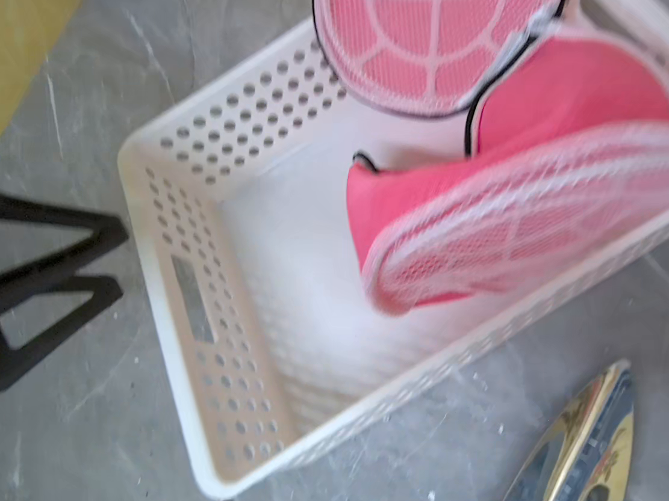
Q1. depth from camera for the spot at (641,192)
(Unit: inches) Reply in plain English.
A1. Looking through the camera, the spot at (641,192) is about 6.5 in away.

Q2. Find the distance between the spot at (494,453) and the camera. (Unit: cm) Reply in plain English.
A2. The spot at (494,453) lies at roughly 23.4 cm from the camera.

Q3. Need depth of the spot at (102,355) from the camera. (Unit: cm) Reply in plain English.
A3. The spot at (102,355) lies at roughly 39.8 cm from the camera.

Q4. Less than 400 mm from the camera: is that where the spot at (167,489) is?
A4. yes

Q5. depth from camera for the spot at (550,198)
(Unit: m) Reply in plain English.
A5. The spot at (550,198) is at a depth of 0.162 m.

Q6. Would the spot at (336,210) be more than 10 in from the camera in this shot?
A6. yes

